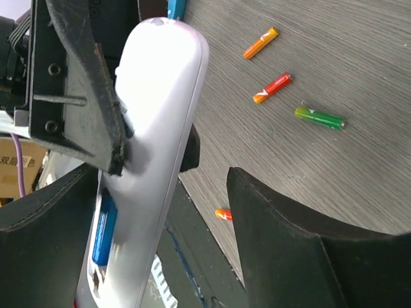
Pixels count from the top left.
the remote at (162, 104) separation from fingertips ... 2.2 in
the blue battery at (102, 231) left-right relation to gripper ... left
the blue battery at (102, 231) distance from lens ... 5.1 in
